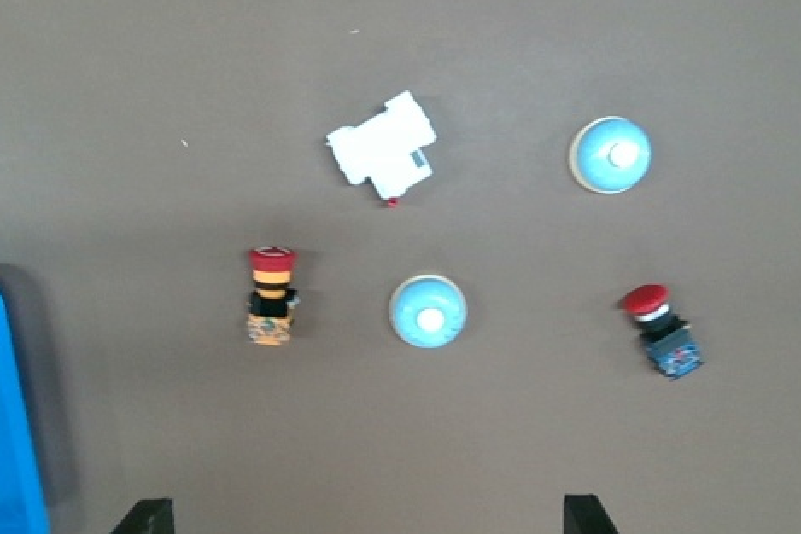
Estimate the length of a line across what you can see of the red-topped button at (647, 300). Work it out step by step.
Actual size ~ 3.6 cm
Opposite edges: (624, 300), (666, 300)
Apparent size = 666 - 624 = 42 px
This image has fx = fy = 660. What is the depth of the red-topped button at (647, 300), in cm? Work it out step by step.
Depth = focal length * actual size / apparent size = 660 * 3.6 / 42 = 56.6 cm
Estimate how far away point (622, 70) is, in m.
0.550
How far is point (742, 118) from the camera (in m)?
0.560
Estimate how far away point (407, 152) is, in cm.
52.1
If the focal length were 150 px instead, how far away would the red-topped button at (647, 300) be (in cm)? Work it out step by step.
Depth = focal length * actual size / apparent size = 150 * 3.6 / 42 = 12.9 cm
